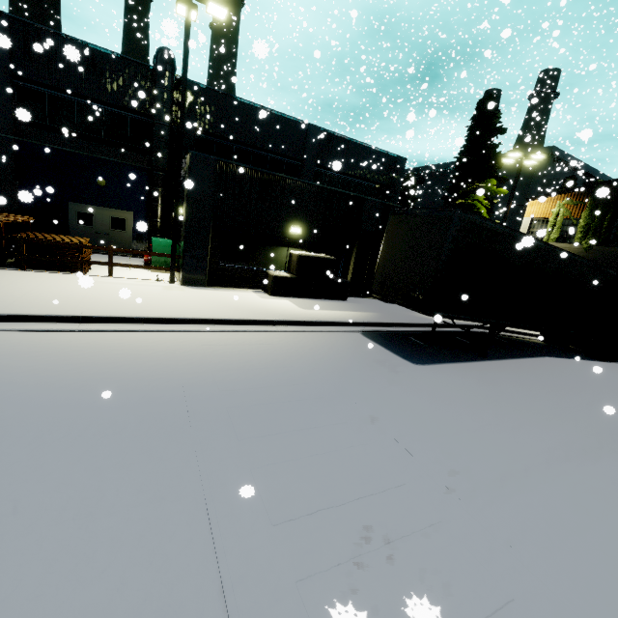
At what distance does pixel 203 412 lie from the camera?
4.88m

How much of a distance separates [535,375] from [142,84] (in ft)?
72.9

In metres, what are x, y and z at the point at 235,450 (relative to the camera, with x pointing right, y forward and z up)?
(-1.00, 4.20, -1.92)

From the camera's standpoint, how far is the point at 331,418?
17.4ft

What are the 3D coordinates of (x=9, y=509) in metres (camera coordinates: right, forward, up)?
(-2.85, 2.94, -1.91)

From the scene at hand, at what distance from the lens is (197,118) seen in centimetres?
1797

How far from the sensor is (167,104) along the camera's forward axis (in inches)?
637

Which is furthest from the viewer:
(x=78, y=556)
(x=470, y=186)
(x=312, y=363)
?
(x=470, y=186)

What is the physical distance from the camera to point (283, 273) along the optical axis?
43.7 feet

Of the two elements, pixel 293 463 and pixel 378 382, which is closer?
pixel 293 463

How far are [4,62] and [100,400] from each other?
1877cm

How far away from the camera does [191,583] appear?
2.59 meters

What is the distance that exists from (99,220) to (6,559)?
1879cm

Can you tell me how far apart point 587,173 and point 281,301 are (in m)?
44.0

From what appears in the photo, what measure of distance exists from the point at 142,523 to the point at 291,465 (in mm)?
1747

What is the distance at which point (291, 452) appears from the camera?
4344mm

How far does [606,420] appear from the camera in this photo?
23.3 ft

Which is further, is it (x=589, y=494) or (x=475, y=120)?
(x=475, y=120)

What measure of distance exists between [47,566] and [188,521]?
3.60 ft

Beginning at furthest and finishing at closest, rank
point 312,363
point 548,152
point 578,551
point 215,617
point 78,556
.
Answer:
1. point 548,152
2. point 312,363
3. point 578,551
4. point 78,556
5. point 215,617

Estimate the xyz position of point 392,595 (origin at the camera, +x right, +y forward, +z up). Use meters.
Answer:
(0.74, 2.75, -2.54)

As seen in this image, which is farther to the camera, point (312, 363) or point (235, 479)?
point (312, 363)

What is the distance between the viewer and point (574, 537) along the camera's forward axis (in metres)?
3.69
